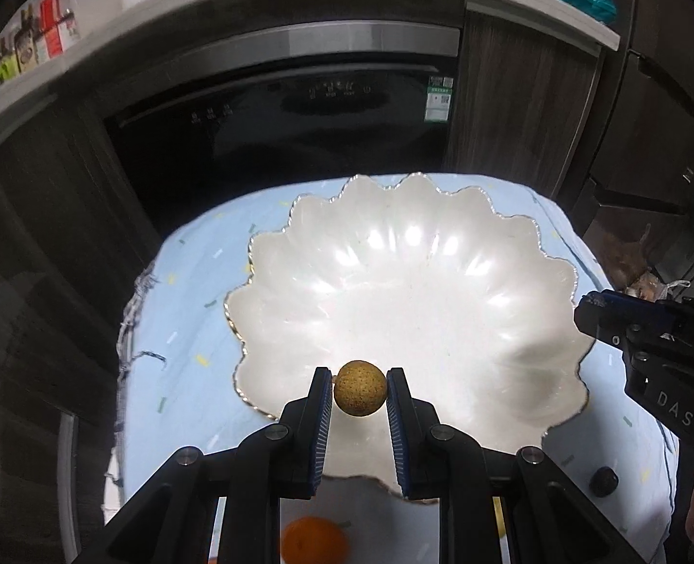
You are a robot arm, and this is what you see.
Estimate the distance between the camera and the point at (x=327, y=123).

426 millimeters

Is the point at (x=548, y=103) less than 800 millimeters from the camera?

yes

What distance is the point at (x=347, y=423) from the camera at?

190 millimeters

Tell me how far into the scene the point at (x=583, y=306) sits, measured from the camera.

133 millimeters

Is it the case that the point at (x=173, y=292) lies farther from the camera than the point at (x=525, y=341)?

yes

